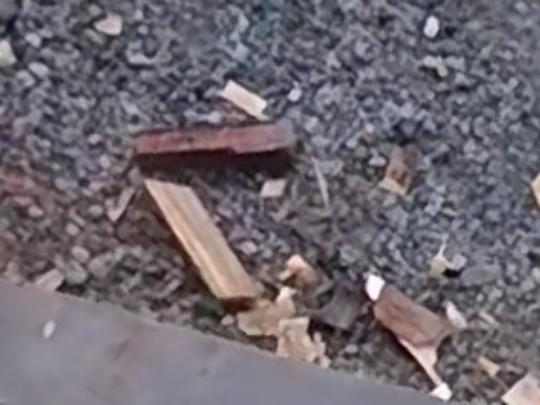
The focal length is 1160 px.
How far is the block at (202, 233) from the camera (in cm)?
134.2
